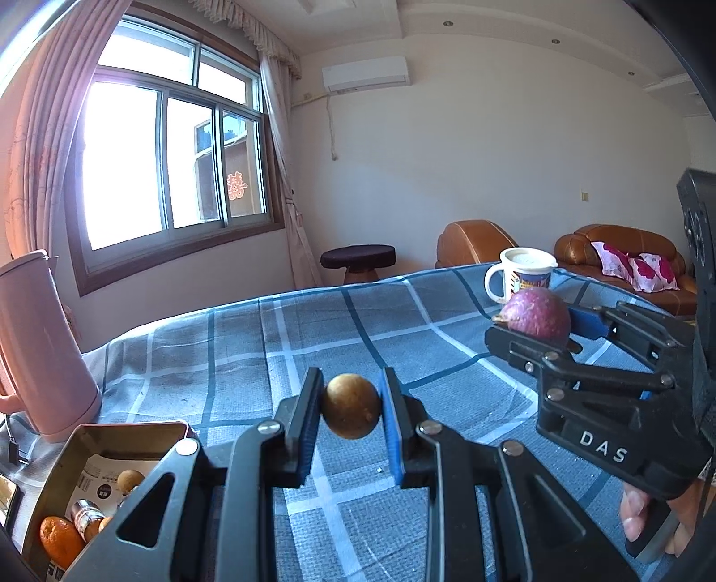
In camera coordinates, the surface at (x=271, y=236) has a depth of 209.6 cm.
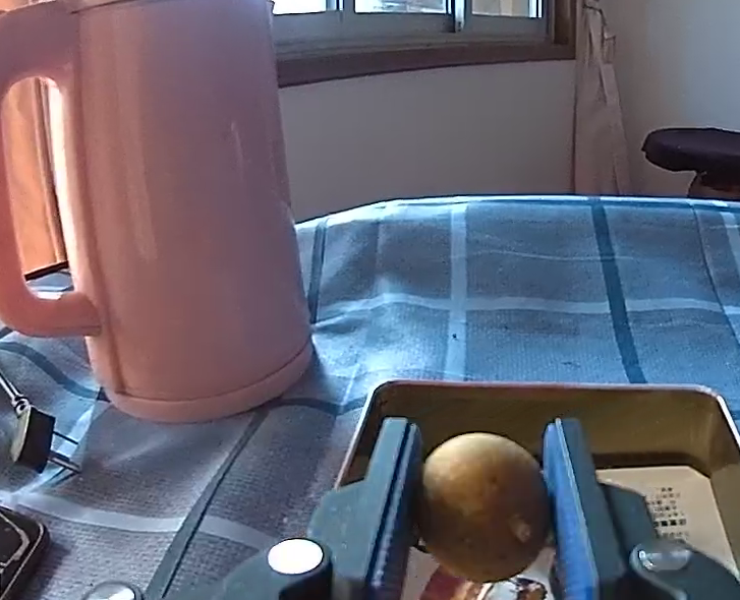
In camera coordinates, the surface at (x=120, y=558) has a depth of 22.8 cm.
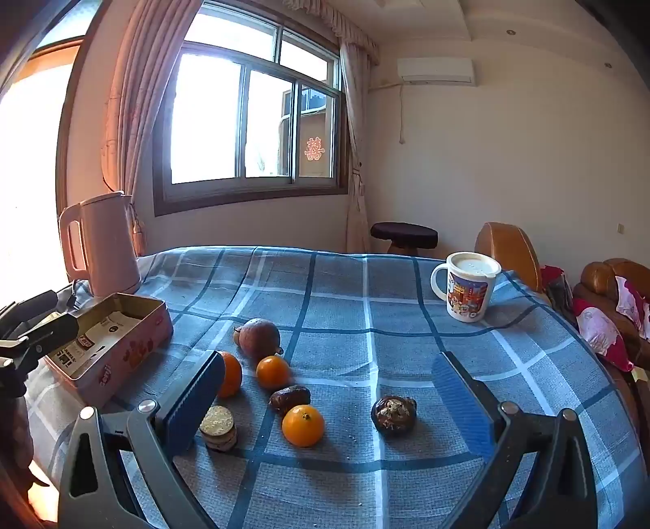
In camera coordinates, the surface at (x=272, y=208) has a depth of 168.1 cm.
